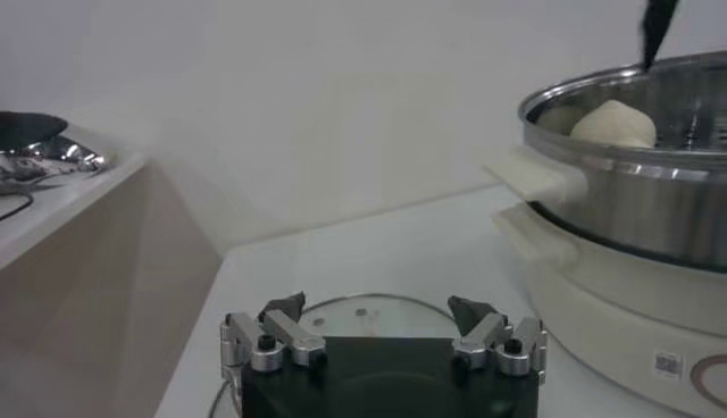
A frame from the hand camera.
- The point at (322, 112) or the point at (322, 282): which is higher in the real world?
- the point at (322, 112)
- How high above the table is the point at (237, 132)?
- about 19.7 centimeters
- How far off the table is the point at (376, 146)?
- about 12.0 centimeters
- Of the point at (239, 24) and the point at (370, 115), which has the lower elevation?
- the point at (370, 115)
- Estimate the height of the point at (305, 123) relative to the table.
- about 18.5 centimeters
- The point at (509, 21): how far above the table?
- about 26.7 centimeters
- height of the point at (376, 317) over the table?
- about 0.0 centimeters
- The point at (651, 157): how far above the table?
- about 21.9 centimeters
